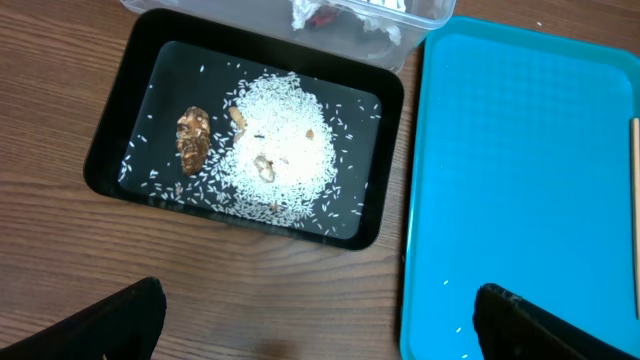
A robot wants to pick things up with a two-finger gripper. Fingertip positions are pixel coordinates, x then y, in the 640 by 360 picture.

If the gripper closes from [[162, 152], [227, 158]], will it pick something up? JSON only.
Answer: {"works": true}

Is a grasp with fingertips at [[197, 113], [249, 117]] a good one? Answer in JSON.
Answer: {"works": false, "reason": "finger_hits_object"}

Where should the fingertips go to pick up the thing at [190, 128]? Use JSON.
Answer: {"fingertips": [[172, 142], [220, 143]]}

